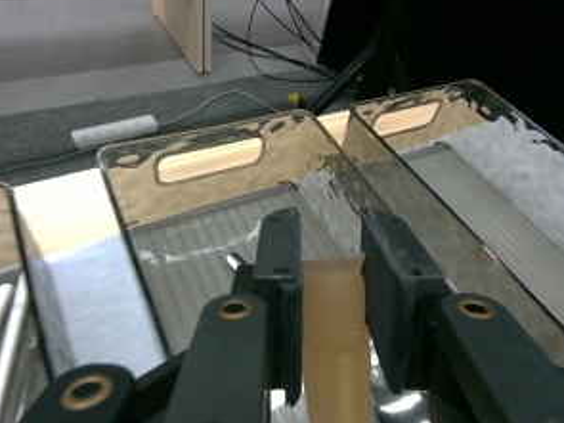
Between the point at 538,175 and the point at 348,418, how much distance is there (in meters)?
0.35

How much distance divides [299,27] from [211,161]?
199.1cm

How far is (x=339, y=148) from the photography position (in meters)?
0.29

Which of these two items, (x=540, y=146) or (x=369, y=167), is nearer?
(x=369, y=167)

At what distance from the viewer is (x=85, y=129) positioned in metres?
1.40

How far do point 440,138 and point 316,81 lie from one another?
4.737ft

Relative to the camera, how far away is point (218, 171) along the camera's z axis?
0.33 m

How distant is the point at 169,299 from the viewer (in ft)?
0.92

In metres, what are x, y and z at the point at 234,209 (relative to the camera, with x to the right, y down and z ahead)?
(-0.039, -0.002, 0.342)

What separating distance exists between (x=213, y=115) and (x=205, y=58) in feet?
0.90

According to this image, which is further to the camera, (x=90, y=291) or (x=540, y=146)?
(x=540, y=146)

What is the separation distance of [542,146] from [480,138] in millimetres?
63

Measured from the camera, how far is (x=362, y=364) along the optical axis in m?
0.09

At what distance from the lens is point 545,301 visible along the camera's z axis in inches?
12.54

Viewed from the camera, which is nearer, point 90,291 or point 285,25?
point 90,291

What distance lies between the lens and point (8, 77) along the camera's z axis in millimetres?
1539

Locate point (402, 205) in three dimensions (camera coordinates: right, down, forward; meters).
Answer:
(0.089, -0.004, 0.303)

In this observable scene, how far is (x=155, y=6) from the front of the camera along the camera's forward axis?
1.92 meters

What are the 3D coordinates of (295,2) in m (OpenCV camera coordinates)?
(0.072, -1.092, 2.174)

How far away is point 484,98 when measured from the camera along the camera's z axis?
1.277ft

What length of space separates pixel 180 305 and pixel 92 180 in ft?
0.47

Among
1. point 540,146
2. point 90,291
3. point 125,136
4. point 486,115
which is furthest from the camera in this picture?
point 125,136

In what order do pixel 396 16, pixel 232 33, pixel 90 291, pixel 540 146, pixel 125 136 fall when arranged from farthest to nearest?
pixel 232 33
pixel 125 136
pixel 396 16
pixel 540 146
pixel 90 291
